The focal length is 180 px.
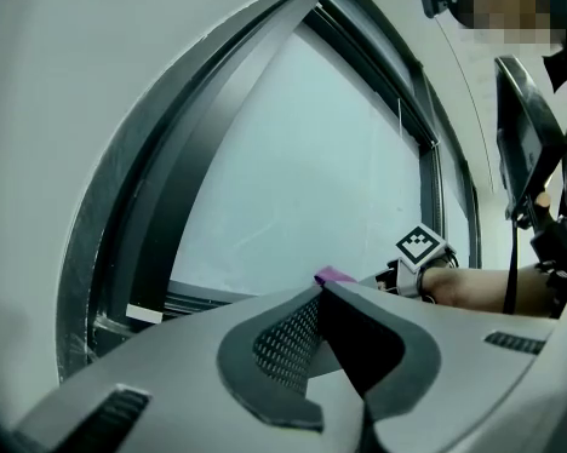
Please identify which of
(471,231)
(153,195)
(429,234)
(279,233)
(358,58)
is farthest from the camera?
(471,231)

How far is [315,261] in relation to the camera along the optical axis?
1.197 feet

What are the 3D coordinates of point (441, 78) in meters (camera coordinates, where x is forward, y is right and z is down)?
(0.783, 1.178, -1.130)

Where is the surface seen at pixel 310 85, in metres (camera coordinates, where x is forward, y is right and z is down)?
(0.372, 0.055, -0.352)

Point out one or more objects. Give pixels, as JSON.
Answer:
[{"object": "cloth", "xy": [334, 277]}]

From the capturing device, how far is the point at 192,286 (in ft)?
0.780

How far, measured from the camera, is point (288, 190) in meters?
0.337

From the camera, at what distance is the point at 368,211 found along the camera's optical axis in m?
0.463

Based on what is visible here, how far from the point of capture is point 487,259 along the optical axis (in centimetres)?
158.3

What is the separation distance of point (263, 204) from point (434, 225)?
695 millimetres

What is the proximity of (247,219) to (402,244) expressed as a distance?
0.252m

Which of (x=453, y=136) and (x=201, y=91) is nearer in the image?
(x=201, y=91)

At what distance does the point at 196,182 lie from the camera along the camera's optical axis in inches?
7.37

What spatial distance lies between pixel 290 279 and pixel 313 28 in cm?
71.5

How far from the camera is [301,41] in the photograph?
14.09 inches

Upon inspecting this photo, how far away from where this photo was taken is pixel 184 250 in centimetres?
24.7

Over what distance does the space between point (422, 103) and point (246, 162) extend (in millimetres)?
1166

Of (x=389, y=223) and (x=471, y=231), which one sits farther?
(x=471, y=231)
